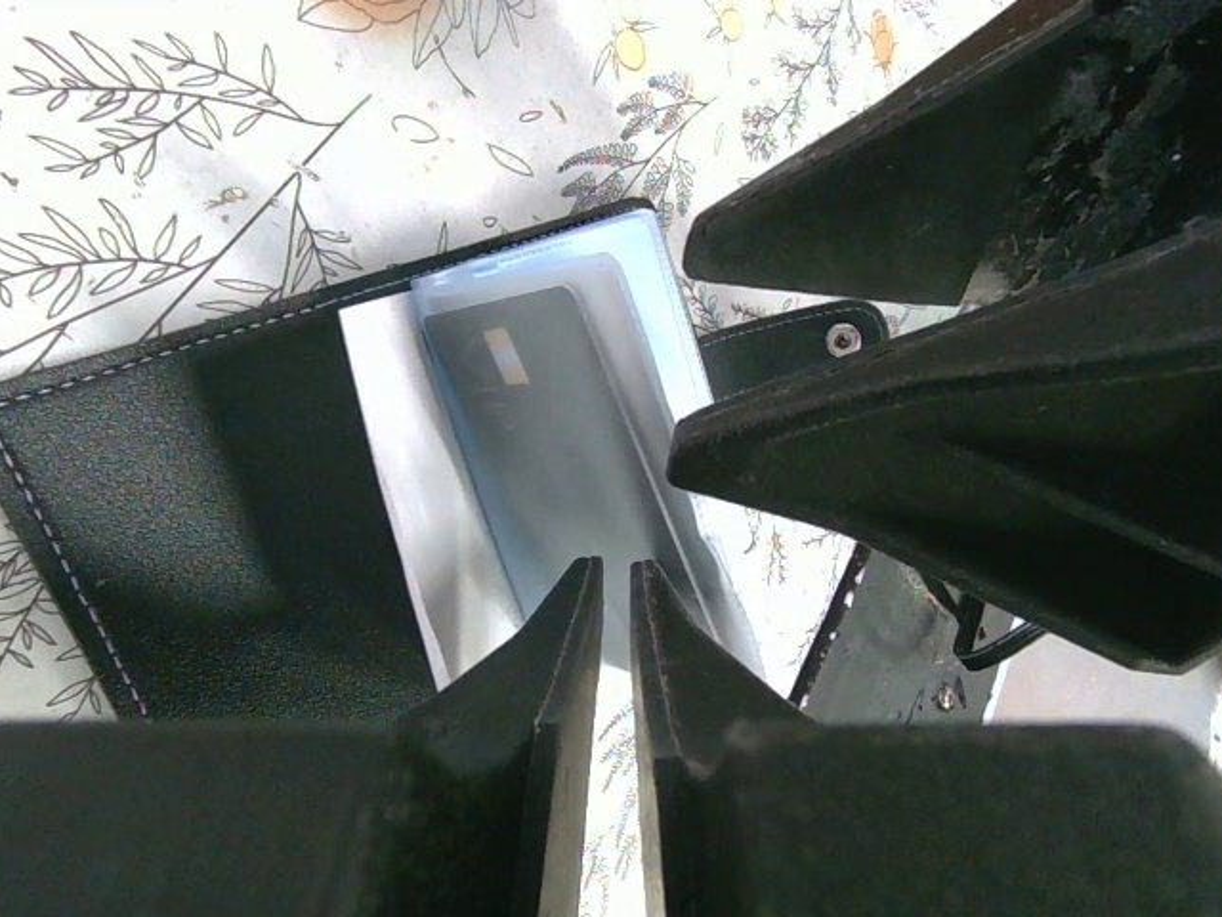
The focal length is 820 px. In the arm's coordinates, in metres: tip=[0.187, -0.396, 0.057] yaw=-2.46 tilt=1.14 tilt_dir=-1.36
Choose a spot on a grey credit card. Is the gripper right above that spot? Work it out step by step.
Grey credit card: at (537, 415)
Where the gripper would land: (472, 561)
Offset right in the image ≈ -0.004 m
Offset up in the image ≈ 0.029 m
Image right, in the arm's axes = (cos(yaw), sin(yaw)) = (cos(-2.46), sin(-2.46)) = (-0.777, -0.630)
Image up, in the arm's axes = (-sin(yaw), cos(yaw)) = (0.630, -0.777)
Move = offset right × image right + offset up × image up = -0.004 × (-0.777, -0.630) + 0.029 × (0.630, -0.777) = (0.021, -0.020) m
Target = tip + move = (0.187, -0.396) + (0.021, -0.020) = (0.208, -0.416) m
Distance to move = √(0.021² + (-0.020)²) = 0.029 m
Lined up (within 0.02 m)? 0.029 ≥ 0.02, so no
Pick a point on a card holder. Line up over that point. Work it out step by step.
Card holder: at (170, 453)
Where the gripper would land: (472, 561)
Offset right in the image ≈ -0.062 m
Offset up in the image ≈ 0.021 m
Image right, in the arm's axes = (cos(yaw), sin(yaw)) = (cos(-2.46), sin(-2.46)) = (-0.777, -0.630)
Image up, in the arm's axes = (-sin(yaw), cos(yaw)) = (0.630, -0.777)
Move = offset right × image right + offset up × image up = -0.062 × (-0.777, -0.630) + 0.021 × (0.630, -0.777) = (0.061, 0.023) m
Target = tip + move = (0.187, -0.396) + (0.061, 0.023) = (0.248, -0.373) m
Distance to move = √(0.061² + 0.023²) = 0.065 m
Lined up before moving (within 0.02 m)? 0.065 ≥ 0.02, so no
